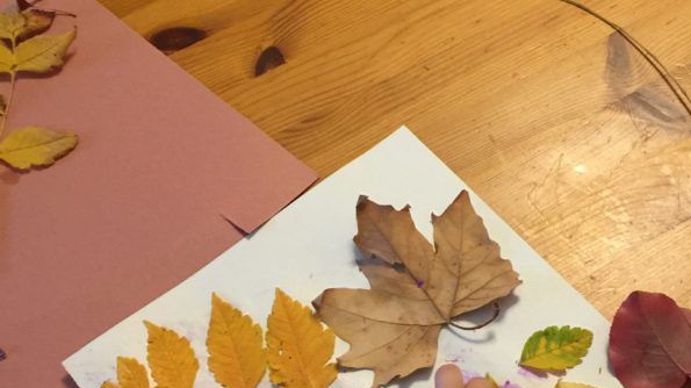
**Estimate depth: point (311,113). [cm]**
69.6 cm, roughly.

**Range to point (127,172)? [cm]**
Point (127,172) sits about 68.6 cm away.

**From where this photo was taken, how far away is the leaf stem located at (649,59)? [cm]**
Its depth is about 69.2 cm.

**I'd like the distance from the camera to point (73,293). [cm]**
That's 66.0 cm.

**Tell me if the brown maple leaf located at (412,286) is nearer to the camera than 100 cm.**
yes

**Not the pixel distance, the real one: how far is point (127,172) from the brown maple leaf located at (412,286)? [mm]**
Estimated: 169 mm.

